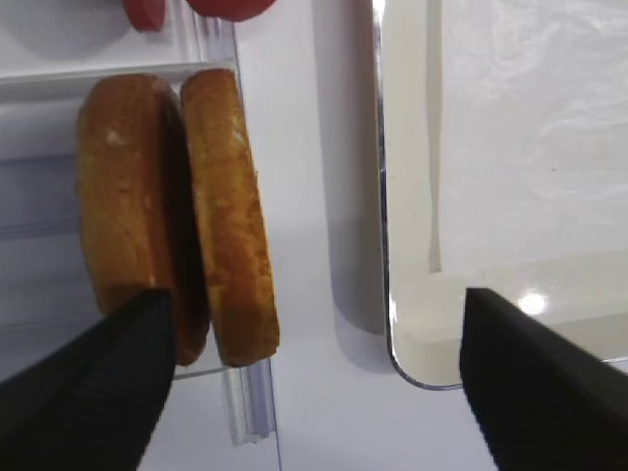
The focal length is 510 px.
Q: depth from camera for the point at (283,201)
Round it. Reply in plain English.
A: The camera is separated from the point at (283,201) by 0.24 m.
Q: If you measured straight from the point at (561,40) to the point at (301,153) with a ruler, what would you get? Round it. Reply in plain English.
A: The real-world distance between the point at (561,40) and the point at (301,153) is approximately 0.13 m.
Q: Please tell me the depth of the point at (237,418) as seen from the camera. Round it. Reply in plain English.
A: The photo places the point at (237,418) at a depth of 0.27 m.
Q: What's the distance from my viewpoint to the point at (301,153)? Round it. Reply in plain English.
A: Measured from the camera, the point at (301,153) is 0.23 m away.
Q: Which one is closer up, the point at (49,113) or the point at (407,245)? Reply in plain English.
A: The point at (49,113) and the point at (407,245) differ in depth, and the closer of them is the point at (49,113).
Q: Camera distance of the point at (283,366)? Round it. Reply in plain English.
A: The camera depth at the point at (283,366) is 0.26 m.
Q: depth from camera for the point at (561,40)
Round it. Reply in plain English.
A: The camera is separated from the point at (561,40) by 0.23 m.
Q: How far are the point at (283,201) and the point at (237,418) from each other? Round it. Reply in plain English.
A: Going straight from the point at (283,201) to the point at (237,418) covers 0.12 m.
